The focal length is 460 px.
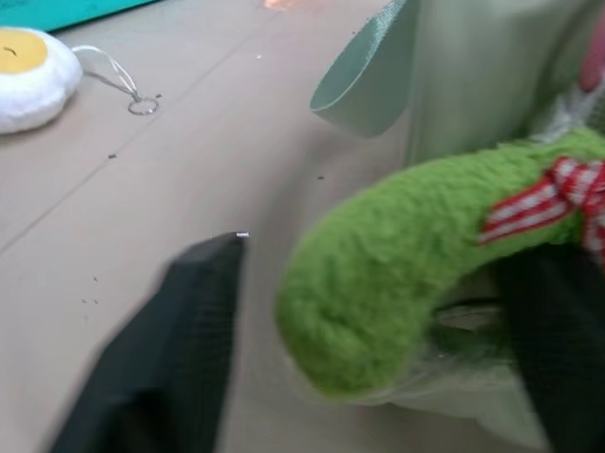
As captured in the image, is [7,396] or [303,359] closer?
[303,359]

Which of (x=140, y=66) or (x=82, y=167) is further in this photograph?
(x=140, y=66)

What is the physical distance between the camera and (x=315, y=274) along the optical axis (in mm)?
73

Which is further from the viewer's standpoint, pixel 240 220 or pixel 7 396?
pixel 240 220

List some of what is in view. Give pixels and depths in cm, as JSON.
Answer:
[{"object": "green plush keychain", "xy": [420, 253], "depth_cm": 7.2}]

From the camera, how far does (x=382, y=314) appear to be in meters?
0.074

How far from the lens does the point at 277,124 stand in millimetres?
285

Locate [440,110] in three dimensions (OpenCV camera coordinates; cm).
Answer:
(2.7, -2.3, 8.8)

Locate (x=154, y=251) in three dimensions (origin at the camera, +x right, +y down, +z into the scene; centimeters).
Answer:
(-6.6, 1.1, 21.0)

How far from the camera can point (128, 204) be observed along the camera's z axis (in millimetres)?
230

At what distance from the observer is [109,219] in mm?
223

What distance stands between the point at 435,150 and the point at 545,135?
0.065 feet

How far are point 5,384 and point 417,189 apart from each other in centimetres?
16.3

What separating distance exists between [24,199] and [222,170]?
9.7cm

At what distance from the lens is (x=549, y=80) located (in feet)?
0.276

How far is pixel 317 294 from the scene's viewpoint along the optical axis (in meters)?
0.073

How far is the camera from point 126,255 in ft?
0.679
